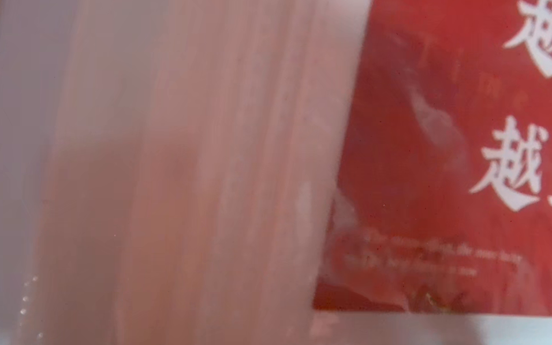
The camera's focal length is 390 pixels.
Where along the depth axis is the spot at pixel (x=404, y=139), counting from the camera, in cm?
8.3cm
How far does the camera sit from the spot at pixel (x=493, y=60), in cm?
8.2cm
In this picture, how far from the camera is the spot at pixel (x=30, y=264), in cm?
8.7cm
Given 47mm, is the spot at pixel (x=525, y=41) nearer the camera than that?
no
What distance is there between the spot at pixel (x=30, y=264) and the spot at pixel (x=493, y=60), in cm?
10.8cm
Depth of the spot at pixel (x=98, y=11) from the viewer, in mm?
86mm
